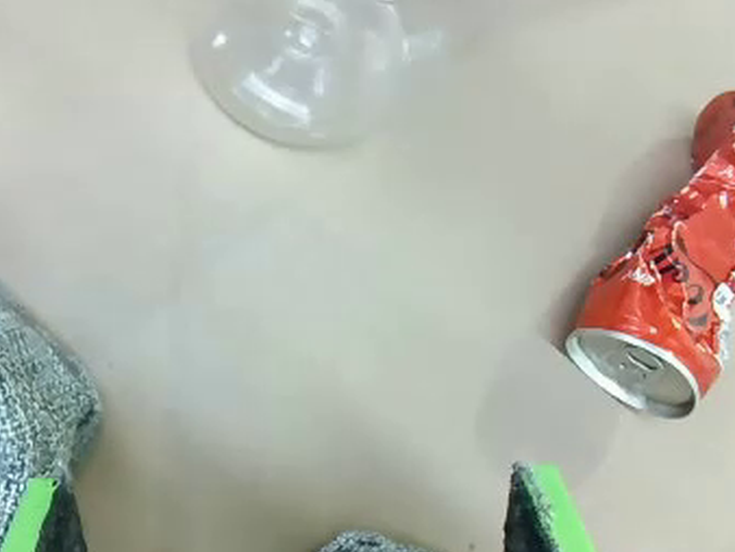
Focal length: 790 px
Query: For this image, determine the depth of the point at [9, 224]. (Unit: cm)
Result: About 23.9 cm.
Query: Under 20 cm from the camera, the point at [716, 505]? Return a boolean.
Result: false
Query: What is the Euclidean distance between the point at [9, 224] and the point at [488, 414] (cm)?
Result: ~17.6 cm
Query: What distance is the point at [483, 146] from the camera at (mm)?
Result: 287 mm.
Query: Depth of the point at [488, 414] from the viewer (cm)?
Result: Looks like 27.4 cm.
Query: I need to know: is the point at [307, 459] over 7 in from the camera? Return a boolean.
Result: true
